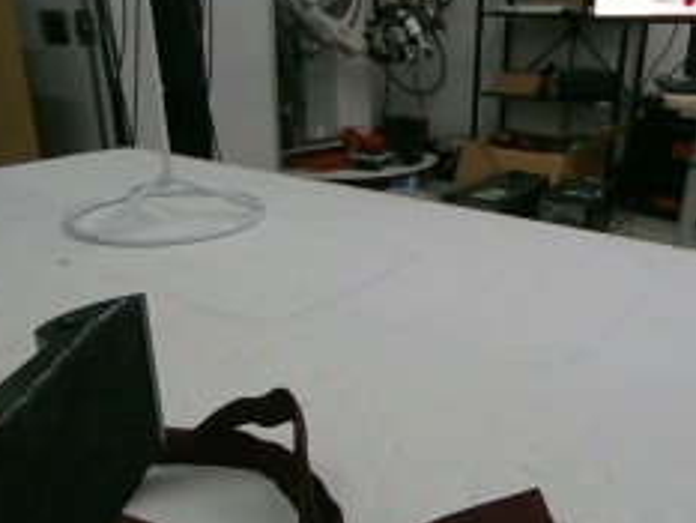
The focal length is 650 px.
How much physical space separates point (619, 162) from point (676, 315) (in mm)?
2712

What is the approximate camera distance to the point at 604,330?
0.298 metres

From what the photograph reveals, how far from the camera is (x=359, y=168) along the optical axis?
10.430ft

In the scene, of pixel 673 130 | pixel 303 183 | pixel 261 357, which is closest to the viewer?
pixel 261 357

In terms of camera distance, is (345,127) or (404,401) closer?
(404,401)

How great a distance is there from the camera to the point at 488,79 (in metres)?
3.421

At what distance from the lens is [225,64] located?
249.9 centimetres

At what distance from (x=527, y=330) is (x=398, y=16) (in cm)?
305.4

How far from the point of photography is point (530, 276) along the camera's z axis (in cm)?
36.5

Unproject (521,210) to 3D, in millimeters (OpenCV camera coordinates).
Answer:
(473, -138, 1748)

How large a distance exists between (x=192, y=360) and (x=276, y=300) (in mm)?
71

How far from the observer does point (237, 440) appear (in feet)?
0.691

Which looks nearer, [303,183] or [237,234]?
[237,234]

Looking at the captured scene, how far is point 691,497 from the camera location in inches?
7.44

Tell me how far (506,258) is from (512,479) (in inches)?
8.28

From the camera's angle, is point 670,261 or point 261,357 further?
point 670,261

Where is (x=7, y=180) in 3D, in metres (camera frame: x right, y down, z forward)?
(-0.306, -0.072, 0.612)

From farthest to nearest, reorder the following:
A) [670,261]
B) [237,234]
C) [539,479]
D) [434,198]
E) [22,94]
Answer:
[434,198] > [22,94] > [237,234] > [670,261] > [539,479]

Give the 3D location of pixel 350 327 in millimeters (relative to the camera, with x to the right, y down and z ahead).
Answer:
(2, 31, 309)

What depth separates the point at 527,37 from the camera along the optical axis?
10.661 ft

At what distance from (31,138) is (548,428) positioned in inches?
76.96

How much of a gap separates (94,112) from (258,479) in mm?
2189

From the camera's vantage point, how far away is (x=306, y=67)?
10.468ft
